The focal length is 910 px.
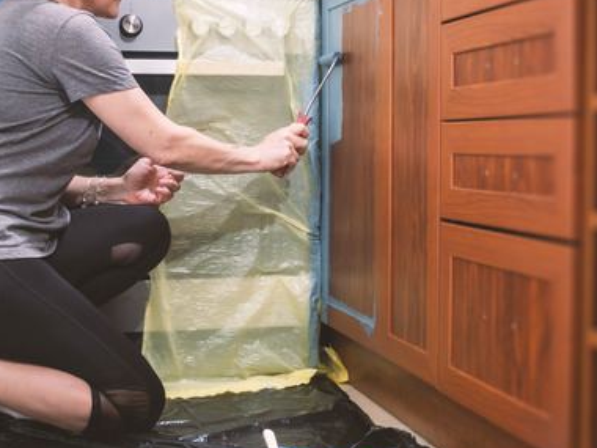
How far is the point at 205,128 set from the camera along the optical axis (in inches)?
79.9

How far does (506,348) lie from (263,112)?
3.22 feet

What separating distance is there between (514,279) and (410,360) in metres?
0.44

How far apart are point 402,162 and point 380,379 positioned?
49 centimetres

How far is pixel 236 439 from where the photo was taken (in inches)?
65.7

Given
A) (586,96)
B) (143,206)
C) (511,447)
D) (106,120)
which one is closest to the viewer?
(586,96)

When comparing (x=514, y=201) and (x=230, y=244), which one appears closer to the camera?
(x=514, y=201)

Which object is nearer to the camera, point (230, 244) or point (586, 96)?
point (586, 96)

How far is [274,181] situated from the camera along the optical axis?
81.5 inches

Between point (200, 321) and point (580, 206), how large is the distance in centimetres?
116

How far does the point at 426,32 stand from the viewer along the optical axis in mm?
1515

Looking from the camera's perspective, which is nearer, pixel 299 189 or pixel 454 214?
pixel 454 214

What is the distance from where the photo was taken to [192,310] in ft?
6.70

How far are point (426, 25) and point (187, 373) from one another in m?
0.97

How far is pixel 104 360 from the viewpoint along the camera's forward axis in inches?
64.9

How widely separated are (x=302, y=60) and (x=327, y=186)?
11.5 inches

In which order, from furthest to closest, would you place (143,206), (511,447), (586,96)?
1. (143,206)
2. (511,447)
3. (586,96)

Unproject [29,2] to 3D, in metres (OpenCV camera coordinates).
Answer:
(-0.48, -0.39, 1.62)

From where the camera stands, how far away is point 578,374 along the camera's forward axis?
1060 millimetres

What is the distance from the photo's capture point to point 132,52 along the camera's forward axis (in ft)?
6.69

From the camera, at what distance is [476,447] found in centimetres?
144

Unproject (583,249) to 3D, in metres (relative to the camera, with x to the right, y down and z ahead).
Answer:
(0.33, 0.03, 1.06)

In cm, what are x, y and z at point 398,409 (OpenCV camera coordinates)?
(20, 36, 179)
